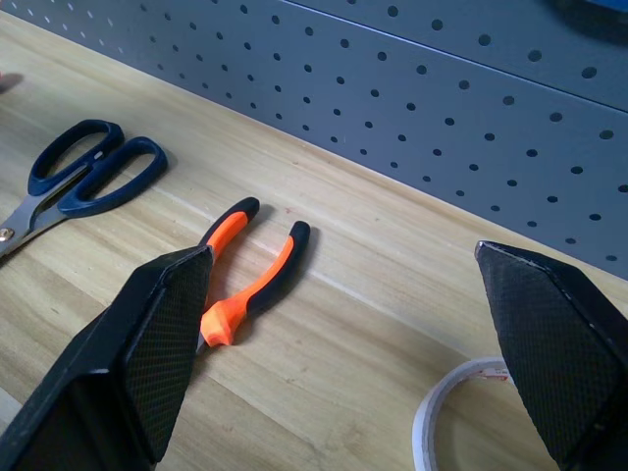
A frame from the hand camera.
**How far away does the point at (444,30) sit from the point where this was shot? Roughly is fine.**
192 millimeters

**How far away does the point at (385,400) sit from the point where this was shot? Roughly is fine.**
188 millimeters

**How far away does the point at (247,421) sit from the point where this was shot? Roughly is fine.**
181 millimeters

